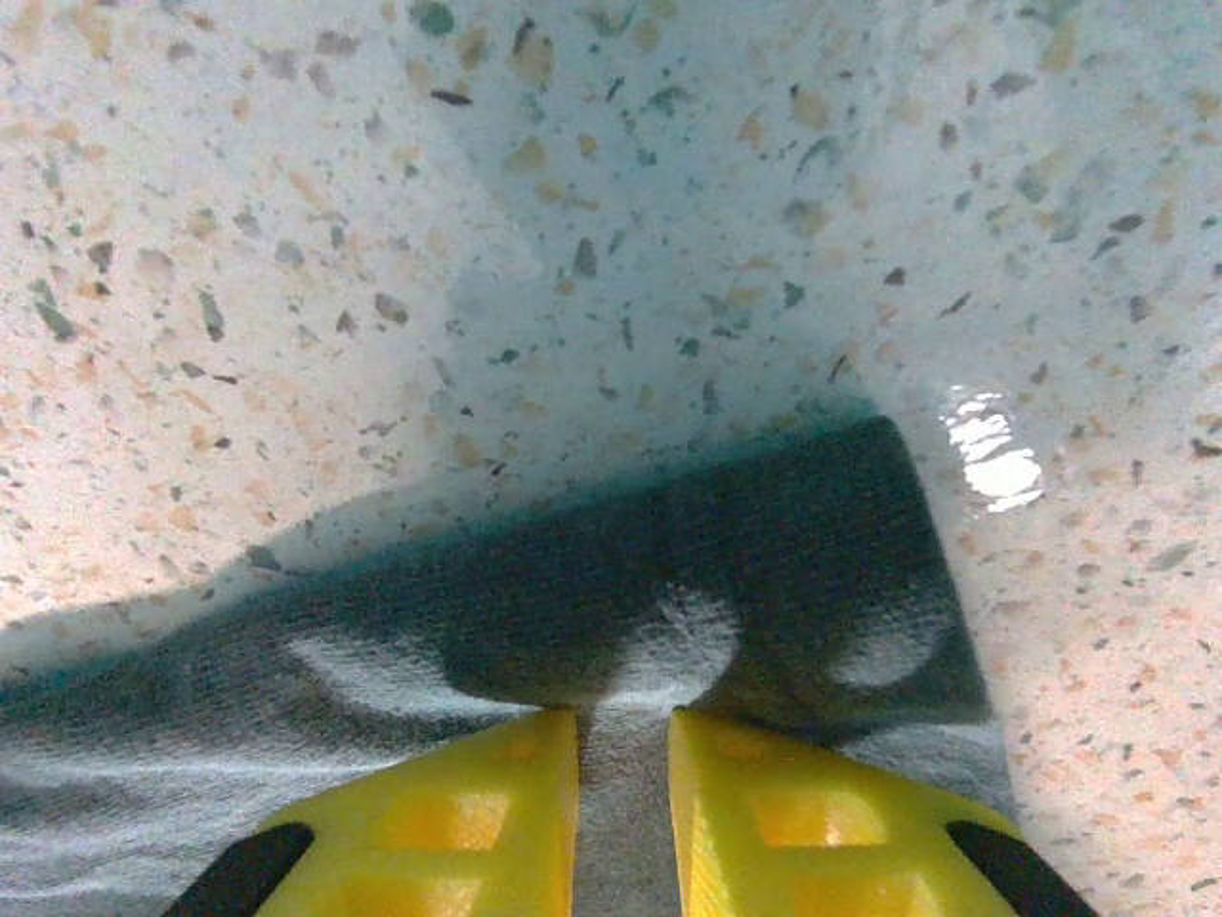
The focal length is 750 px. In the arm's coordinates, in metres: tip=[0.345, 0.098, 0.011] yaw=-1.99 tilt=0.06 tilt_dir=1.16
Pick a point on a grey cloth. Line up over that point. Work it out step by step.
Grey cloth: pixel (726, 554)
Where the gripper would land: (625, 741)
Error right in the picture ≈ 0.011 m
Error up in the picture ≈ 0.030 m
Picture right, in the arm's axes = (cos(yaw), sin(yaw)) = (cos(-1.99), sin(-1.99)) = (-0.407, -0.913)
Picture up, in the arm's axes = (-sin(yaw), cos(yaw)) = (0.913, -0.407)
Move = error right × picture right + error up × picture up = 0.011 × (-0.407, -0.913) + 0.030 × (0.913, -0.407) = (0.023, -0.022) m
New position = tip + move = (0.345, 0.098) + (0.023, -0.022) = (0.368, 0.076) m
Length of the move = √(0.023² + (-0.022)²) = 0.032 m
Lined up to begin with (within 0.02 m)? 0.032 ≥ 0.02, so no
